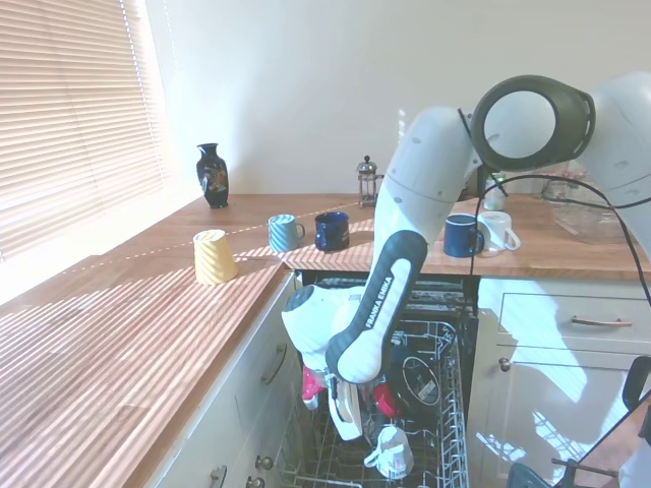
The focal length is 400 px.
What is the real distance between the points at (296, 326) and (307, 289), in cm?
6.6
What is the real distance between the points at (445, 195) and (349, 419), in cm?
40.4
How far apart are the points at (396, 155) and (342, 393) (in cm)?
41.4
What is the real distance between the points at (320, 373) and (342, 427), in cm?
9.4
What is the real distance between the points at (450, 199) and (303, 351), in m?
0.35
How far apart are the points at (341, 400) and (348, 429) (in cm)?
5.0
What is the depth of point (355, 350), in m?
0.58
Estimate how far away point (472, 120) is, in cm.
52.0
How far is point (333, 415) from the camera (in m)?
0.68
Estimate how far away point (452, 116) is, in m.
0.51
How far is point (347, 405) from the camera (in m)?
0.68
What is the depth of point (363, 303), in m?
0.57
